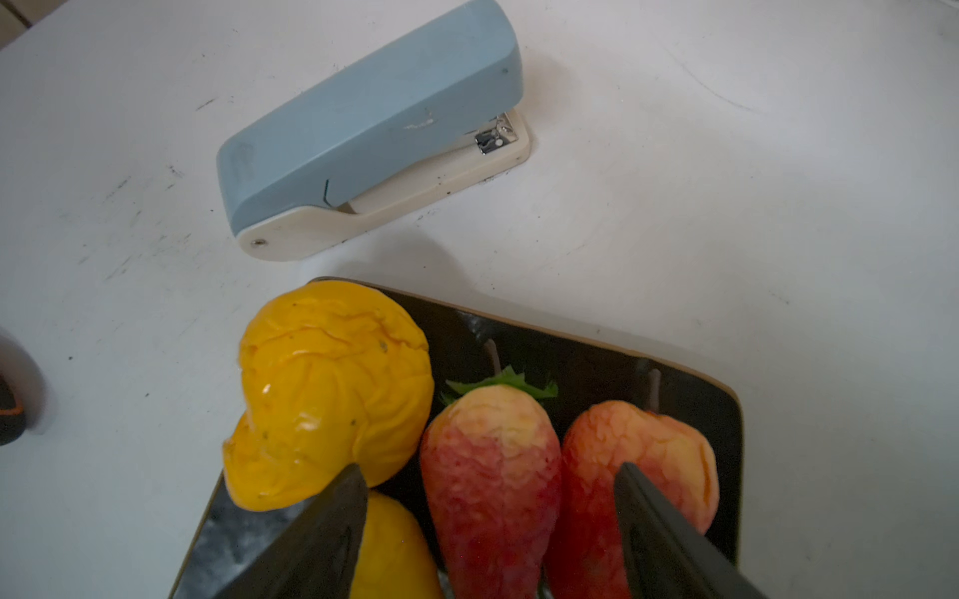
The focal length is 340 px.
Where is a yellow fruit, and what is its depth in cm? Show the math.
Position in the image: (333, 383)
Endpoints: (242, 386), (428, 416)
Size in pixels = sqrt((428 - 242)^2 + (416 - 386)^2) = 188 px
Actual size: about 5.7 cm
Distance = focal length * actual size / size in pixels = 340 * 5.7 / 188 = 10.3 cm
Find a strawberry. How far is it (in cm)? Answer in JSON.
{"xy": [488, 425], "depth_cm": 10.2}
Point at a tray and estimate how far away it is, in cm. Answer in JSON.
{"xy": [680, 378], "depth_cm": 14.1}
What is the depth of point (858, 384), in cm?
15.9
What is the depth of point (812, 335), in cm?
16.5
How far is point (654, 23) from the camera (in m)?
0.217
